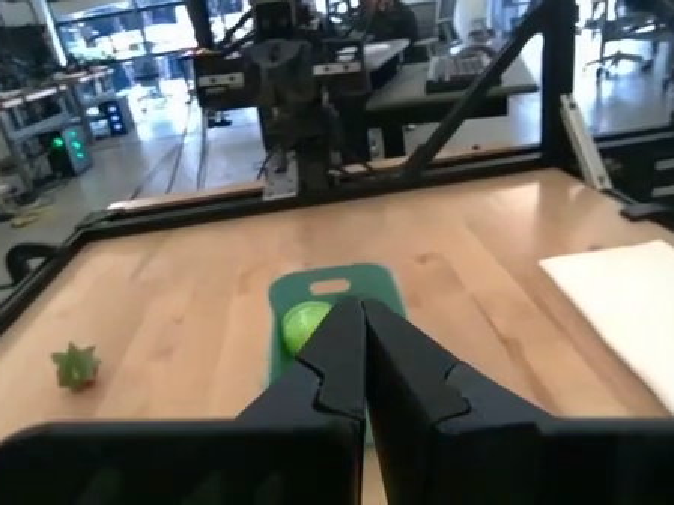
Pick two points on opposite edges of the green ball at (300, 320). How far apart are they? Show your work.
Actual span ≈ 4.2 cm
Opposite edges: (285, 342), (316, 300)
Span in the image = √((316 − 285)² + (342 − 300)²) = 52 px
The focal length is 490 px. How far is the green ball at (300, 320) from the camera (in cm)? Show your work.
Distance = focal length × actual span ÷ span in the image = 490 × 4.2 ÷ 52 = 39.6 cm
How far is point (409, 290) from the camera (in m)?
0.480
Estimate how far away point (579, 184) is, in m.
0.658
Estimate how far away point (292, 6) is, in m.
0.506
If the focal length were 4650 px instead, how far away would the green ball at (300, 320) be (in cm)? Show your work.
Distance = focal length × actual span ÷ span in the image = 4650 × 4.2 ÷ 52 = 375.6 cm
